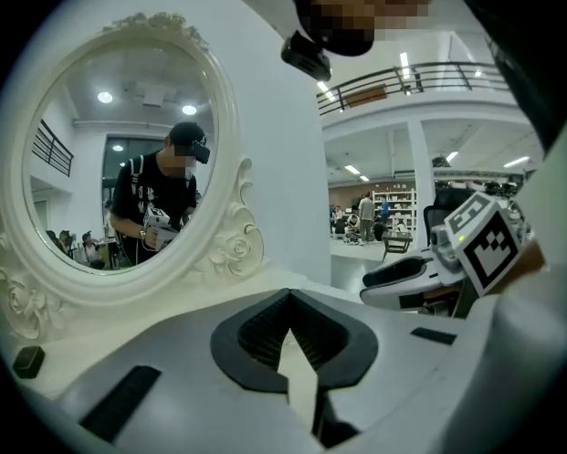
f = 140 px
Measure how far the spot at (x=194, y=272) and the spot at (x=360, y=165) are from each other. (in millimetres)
4825 millimetres

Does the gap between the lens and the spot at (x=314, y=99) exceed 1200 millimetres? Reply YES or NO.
NO

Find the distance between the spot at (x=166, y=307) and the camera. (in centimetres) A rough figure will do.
20 centimetres or so.

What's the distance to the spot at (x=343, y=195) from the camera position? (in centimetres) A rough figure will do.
It's 461 centimetres away.

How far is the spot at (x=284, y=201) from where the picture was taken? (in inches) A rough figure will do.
Roughly 18 inches.

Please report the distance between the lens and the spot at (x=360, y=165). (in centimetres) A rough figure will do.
About 378 centimetres from the camera.

